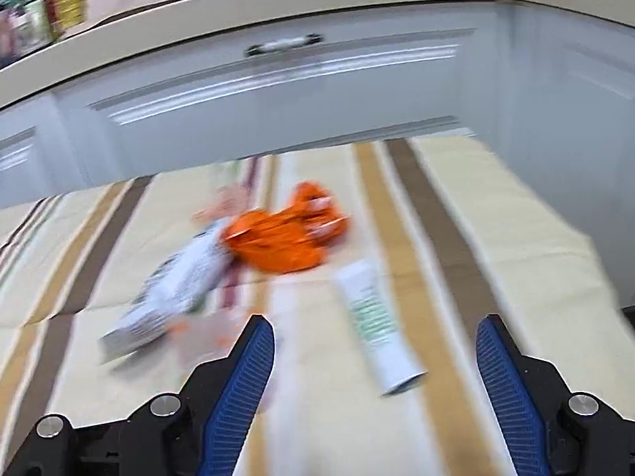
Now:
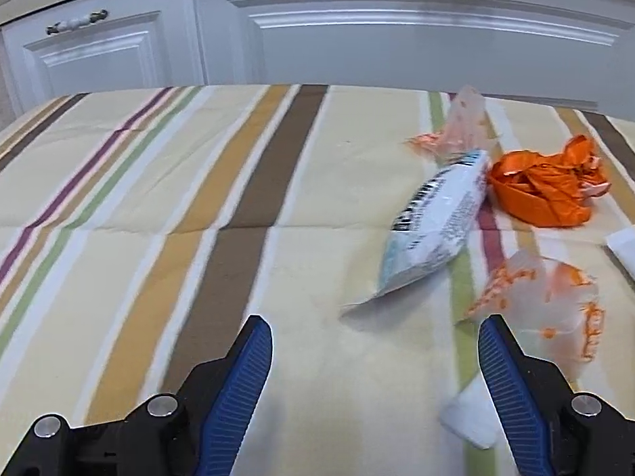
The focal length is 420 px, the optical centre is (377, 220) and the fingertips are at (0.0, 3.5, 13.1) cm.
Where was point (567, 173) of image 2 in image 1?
[285, 223]
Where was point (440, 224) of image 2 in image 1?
[169, 292]
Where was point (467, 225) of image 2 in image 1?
[196, 288]
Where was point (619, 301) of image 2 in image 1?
[335, 332]
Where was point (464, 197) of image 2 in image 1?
[193, 265]
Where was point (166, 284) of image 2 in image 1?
[18, 364]
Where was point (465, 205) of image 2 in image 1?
[192, 272]
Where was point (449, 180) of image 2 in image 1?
[187, 252]
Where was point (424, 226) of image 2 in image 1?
[150, 297]
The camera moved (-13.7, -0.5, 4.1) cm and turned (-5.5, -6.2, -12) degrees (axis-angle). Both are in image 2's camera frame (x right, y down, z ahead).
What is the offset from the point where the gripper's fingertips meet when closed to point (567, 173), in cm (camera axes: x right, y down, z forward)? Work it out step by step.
Same point in image 1: (285, 223)
Lens distortion: too large to triangulate
Estimated depth ~ 22.9 cm
Right of the camera ~ 11.3 cm
Down from the camera ~ -2.8 cm
Offset = (right, down, depth) - fingertips = (11.3, -2.8, 22.9) - (0.0, 3.5, 13.1) = (11.3, -6.3, 9.8) cm
Would closing now pinch that exact spot? no
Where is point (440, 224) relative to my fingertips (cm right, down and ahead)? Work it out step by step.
Same point in image 1: (169, 292)
Lens distortion: too large to triangulate
Estimated depth ~ 20.5 cm
Right of the camera = (x - centre x) * depth / focal length = (440 - 377) * 20.5 / 420 = 3.1 cm
Down from the camera = (y - centre y) * depth / focal length = (224 - 220) * 20.5 / 420 = 0.2 cm
Offset = (right, down, depth) - fingertips = (3.1, 0.2, 20.5) - (0.0, 3.5, 13.1) = (3.1, -3.3, 7.4) cm
Would closing now pinch that exact spot? no
